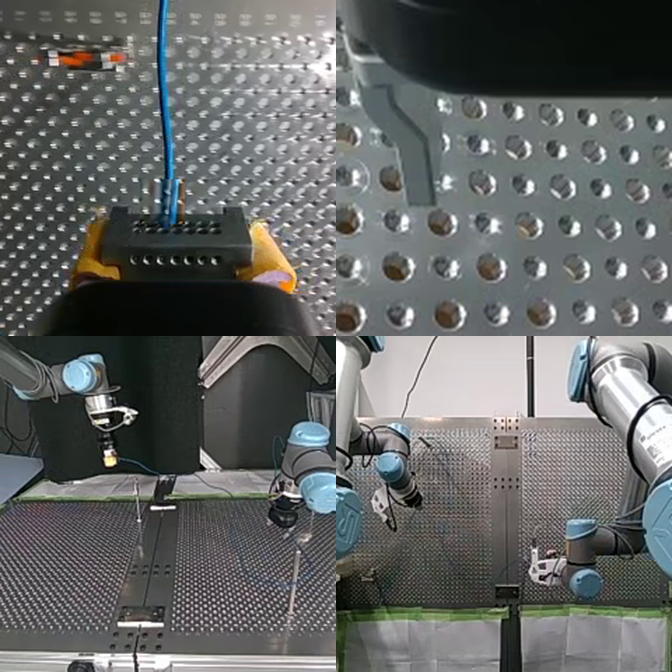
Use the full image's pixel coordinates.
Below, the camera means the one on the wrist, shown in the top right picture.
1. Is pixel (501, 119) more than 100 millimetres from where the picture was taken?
yes
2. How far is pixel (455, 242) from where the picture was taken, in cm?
about 22.2 centimetres
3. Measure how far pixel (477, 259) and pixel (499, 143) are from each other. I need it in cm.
about 4.2 centimetres
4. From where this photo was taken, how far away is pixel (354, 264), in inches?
about 8.2 inches
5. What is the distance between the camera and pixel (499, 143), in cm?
about 24.3 centimetres
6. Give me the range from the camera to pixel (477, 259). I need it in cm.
about 22.2 centimetres
